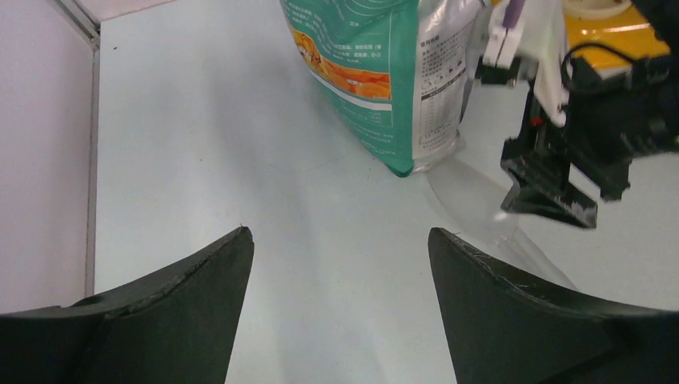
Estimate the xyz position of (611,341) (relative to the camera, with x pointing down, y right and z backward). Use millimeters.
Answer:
(21, 39, -49)

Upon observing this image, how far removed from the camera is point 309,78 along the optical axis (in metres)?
0.48

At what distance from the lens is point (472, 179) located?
398 mm

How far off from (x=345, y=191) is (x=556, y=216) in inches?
8.47

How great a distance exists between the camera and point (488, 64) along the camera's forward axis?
0.659 feet

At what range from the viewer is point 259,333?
0.35 metres

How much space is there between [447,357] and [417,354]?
0.03m

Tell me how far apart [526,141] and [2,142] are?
538mm

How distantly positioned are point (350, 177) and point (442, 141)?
0.11m

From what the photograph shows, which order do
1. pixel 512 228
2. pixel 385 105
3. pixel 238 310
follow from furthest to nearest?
pixel 512 228 → pixel 385 105 → pixel 238 310

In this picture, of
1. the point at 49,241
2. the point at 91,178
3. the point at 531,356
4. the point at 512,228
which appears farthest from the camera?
the point at 91,178

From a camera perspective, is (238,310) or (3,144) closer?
(238,310)

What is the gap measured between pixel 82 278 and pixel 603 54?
73.1 cm

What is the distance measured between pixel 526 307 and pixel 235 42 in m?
0.56

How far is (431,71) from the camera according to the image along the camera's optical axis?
10.49 inches

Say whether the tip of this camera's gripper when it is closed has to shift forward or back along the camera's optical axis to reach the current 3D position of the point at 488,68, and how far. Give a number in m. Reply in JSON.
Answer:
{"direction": "forward", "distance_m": 0.054}

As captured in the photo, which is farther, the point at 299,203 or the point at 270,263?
the point at 299,203

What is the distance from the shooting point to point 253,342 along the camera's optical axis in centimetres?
35.1

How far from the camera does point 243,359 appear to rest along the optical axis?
13.60 inches

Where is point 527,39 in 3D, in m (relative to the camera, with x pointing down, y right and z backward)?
(-0.086, 0.103, -0.190)

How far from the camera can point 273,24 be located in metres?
0.53

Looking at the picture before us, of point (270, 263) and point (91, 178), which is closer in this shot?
point (270, 263)

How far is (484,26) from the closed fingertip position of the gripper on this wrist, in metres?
0.17

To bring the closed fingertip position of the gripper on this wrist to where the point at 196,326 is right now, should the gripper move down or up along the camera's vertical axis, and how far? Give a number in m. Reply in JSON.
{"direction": "down", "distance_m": 0.020}

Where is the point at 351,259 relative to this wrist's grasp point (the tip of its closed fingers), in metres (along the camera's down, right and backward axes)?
(0.055, 0.013, -0.225)

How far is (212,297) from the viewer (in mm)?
106

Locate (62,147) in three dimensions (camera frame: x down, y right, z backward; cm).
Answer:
(-6.3, -39.1, -47.6)
